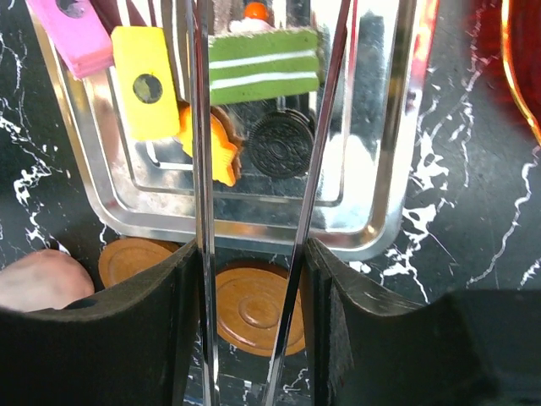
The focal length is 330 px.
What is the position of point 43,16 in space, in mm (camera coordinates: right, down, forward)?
(-134, -112, 194)

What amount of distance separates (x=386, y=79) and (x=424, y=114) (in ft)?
0.108

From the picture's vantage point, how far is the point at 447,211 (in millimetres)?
232

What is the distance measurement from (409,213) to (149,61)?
0.656 ft

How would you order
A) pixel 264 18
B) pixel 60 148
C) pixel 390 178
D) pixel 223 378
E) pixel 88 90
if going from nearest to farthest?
1. pixel 264 18
2. pixel 390 178
3. pixel 88 90
4. pixel 60 148
5. pixel 223 378

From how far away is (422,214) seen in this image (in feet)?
0.779

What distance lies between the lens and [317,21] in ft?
0.645

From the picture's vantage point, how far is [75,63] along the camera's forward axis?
19.9 cm

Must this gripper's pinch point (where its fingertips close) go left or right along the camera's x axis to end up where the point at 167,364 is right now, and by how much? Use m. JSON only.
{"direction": "left", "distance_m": 0.019}

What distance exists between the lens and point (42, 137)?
0.285 meters

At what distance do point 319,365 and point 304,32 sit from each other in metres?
0.162

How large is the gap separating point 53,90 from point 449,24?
11.14 inches

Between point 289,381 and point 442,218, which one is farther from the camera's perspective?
point 289,381

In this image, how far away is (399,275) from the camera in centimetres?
26.5

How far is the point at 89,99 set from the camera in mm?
254

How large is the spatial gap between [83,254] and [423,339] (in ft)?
1.214

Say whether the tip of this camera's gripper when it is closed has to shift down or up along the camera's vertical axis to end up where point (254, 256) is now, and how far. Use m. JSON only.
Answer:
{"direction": "down", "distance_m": 0.027}

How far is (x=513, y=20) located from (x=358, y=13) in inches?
3.19

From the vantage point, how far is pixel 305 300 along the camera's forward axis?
0.411 ft

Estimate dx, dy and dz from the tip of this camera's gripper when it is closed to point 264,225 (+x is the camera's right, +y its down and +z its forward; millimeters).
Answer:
(2, -1, 122)

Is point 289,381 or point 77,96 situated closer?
point 77,96

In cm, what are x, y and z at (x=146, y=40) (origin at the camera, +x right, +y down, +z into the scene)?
(-7.3, -9.7, 19.3)

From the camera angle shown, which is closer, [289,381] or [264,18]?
[264,18]

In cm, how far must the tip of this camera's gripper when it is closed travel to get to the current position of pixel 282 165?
9.4

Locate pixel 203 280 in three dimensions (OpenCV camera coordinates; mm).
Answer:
(-27, 30, 133)

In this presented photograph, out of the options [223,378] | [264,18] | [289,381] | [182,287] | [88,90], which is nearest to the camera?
[182,287]

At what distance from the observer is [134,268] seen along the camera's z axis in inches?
12.60
